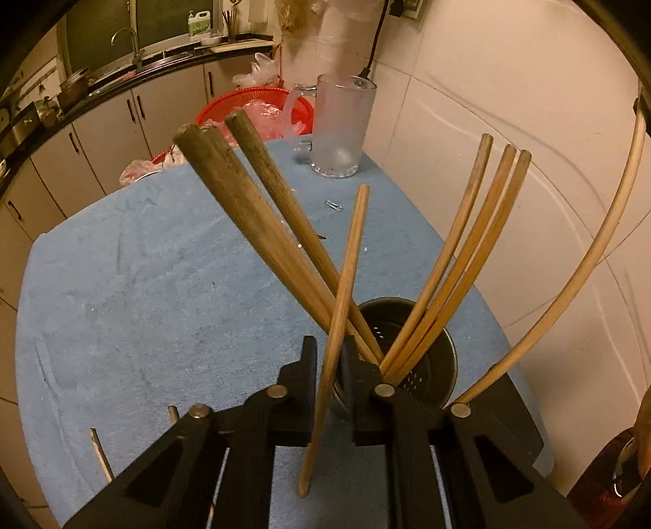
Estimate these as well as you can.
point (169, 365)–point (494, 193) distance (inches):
11
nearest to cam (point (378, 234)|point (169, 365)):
point (169, 365)
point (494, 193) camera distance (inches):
4
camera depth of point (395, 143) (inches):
19
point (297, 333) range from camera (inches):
9
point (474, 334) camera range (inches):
10
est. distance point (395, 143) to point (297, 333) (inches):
18
